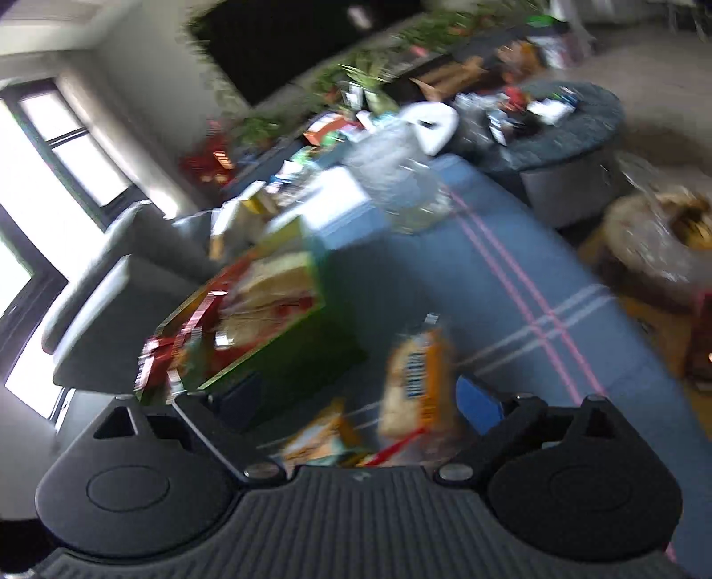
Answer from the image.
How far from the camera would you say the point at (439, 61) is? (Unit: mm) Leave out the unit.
1902

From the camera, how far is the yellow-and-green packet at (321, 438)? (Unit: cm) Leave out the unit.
21.4

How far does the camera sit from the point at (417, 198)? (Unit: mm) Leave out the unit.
308

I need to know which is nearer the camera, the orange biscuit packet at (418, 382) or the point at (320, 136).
orange biscuit packet at (418, 382)

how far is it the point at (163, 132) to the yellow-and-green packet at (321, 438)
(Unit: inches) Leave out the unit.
104.8

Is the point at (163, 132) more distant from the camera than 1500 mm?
yes

